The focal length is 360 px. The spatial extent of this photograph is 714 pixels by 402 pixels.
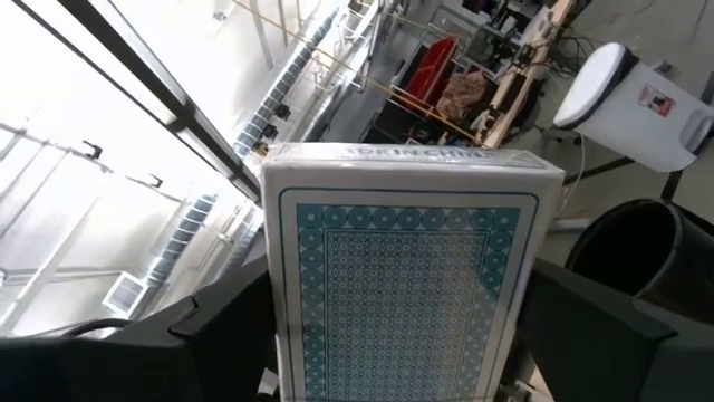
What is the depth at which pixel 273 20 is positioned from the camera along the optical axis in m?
3.719

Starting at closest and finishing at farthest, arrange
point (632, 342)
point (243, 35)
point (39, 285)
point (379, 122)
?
point (632, 342) → point (39, 285) → point (243, 35) → point (379, 122)

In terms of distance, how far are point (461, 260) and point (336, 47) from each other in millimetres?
4892

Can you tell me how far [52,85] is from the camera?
2.067 meters

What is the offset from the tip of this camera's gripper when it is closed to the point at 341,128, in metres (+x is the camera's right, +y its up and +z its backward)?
(-0.254, 1.076, -5.044)

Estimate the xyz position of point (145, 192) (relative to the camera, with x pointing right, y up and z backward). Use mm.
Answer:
(-1923, 93, -3217)

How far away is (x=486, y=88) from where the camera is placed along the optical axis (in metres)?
3.089

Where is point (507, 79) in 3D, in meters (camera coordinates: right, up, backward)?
(1.025, 0.851, -2.475)

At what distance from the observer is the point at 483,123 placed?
2.517 m

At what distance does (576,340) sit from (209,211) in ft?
12.765

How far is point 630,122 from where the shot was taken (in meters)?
1.672

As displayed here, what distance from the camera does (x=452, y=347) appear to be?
9.5 centimetres

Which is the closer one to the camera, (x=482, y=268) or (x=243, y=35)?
(x=482, y=268)

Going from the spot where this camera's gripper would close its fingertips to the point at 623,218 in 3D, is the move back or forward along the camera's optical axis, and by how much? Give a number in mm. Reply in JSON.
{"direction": "forward", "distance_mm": 399}

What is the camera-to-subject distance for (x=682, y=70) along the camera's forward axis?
2105 millimetres

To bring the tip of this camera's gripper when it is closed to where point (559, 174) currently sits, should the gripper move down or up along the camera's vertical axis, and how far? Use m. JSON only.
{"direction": "up", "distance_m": 0.025}

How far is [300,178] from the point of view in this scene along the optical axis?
7.7cm

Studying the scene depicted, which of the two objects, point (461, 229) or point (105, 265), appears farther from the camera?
point (105, 265)

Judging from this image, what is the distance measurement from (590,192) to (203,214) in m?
3.345

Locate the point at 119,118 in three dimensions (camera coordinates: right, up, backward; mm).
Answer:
(-1759, 618, -2620)

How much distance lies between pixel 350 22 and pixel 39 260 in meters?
4.024

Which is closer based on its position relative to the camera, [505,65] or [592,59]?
[592,59]

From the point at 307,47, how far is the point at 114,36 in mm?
2980

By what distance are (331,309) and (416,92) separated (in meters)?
4.754

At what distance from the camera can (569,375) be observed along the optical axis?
0.077 metres

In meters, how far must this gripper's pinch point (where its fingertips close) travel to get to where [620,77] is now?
2.019

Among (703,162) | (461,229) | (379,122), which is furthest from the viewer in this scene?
(379,122)
